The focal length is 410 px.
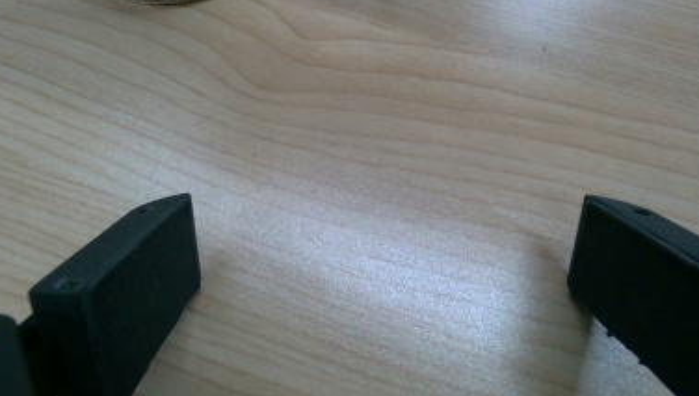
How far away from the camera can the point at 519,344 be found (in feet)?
0.305

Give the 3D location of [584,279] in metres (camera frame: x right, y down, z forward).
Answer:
(0.047, 0.016, 0.082)

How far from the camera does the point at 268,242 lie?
0.103 m

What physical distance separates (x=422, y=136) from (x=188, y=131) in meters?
0.069

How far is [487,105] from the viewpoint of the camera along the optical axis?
123mm

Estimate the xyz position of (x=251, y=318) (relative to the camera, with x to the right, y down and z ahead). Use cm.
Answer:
(-2.3, 2.8, 9.5)

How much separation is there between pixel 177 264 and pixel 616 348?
0.319 feet

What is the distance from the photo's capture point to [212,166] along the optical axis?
113 mm

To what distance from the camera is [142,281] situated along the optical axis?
66 millimetres

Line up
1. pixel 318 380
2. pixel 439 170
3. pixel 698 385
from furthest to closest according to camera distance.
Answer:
pixel 439 170 > pixel 318 380 > pixel 698 385

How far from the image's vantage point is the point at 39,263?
0.101 metres

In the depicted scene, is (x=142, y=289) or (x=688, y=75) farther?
(x=688, y=75)

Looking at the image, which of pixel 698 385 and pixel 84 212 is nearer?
pixel 698 385

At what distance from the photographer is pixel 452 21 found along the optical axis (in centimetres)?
13.9

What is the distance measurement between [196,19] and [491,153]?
0.109 m

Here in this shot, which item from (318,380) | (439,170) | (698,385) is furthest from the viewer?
(439,170)

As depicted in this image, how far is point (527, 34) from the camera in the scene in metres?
0.136

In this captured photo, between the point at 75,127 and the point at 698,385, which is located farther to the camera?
the point at 75,127

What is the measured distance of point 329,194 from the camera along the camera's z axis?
0.360 feet

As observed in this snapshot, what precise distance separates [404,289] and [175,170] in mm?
70

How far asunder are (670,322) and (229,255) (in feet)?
0.295

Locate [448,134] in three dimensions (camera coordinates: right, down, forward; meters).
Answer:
(0.029, -0.019, 0.118)
